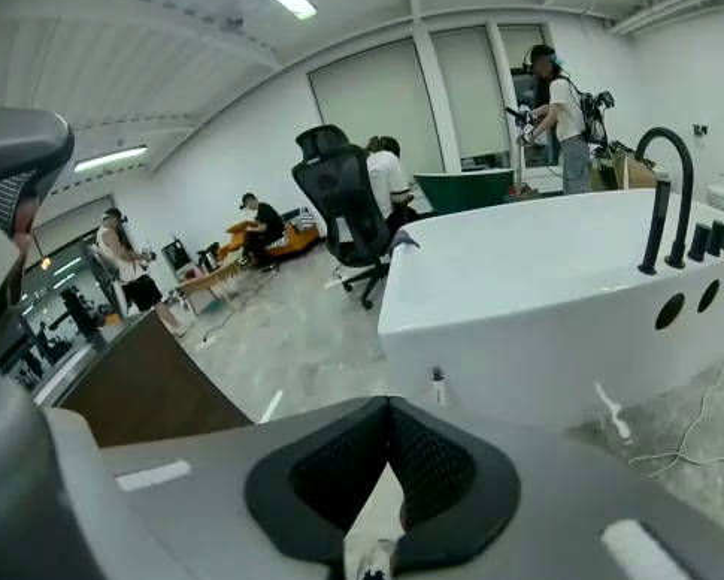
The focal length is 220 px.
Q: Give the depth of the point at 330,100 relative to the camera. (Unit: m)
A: 2.53
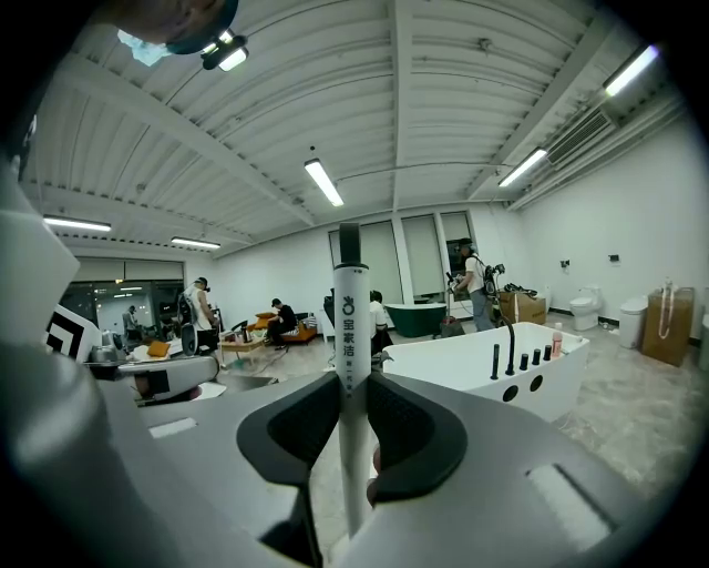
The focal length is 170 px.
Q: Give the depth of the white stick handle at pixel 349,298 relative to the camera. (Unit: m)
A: 0.10
